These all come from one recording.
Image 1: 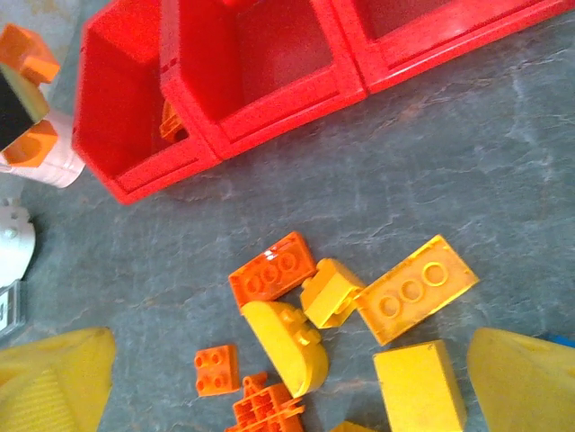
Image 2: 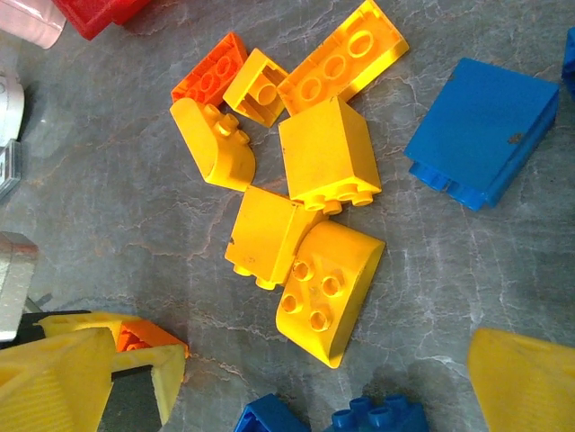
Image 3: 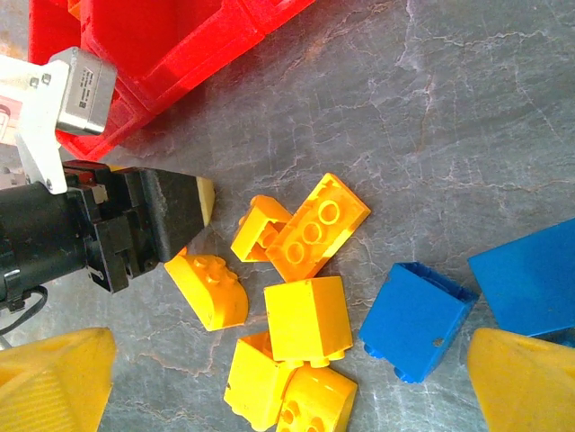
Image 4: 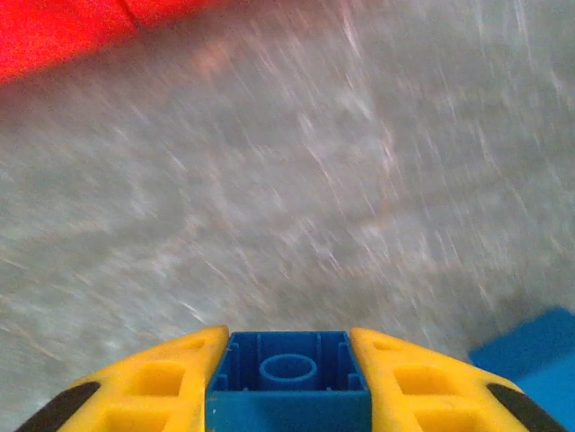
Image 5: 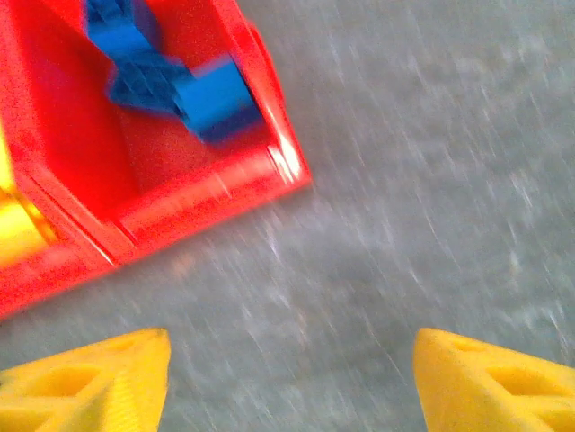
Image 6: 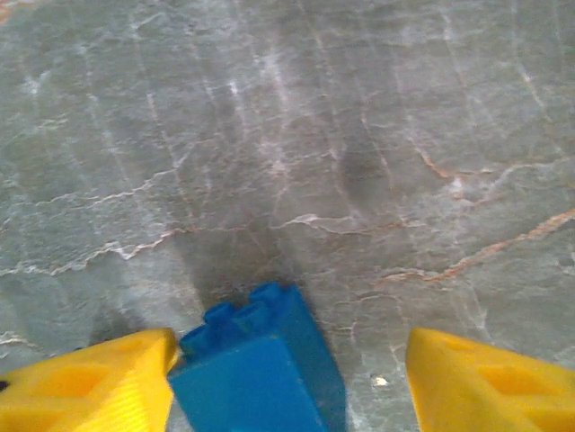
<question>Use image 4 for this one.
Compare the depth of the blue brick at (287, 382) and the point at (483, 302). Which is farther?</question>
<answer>The point at (483, 302)</answer>
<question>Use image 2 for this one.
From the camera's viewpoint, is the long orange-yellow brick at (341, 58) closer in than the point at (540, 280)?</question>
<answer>Nope</answer>
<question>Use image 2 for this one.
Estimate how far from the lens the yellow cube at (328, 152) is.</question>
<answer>14.8 centimeters</answer>
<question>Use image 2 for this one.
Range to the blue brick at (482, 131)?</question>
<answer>11.4 centimeters</answer>
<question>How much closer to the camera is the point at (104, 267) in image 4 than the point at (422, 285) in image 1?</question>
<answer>4.5 centimeters</answer>
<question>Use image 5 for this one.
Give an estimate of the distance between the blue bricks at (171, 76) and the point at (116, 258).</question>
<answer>11.8 centimeters</answer>
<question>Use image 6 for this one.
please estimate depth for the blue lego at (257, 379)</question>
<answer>8.1 centimeters</answer>
